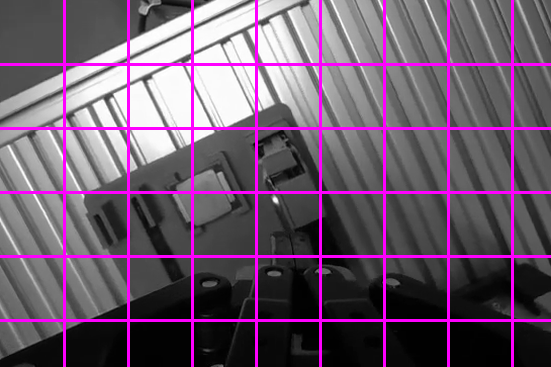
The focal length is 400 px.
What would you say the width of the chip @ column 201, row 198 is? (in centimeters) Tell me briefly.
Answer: The width of the chip @ column 201, row 198 is 4.3 cm.
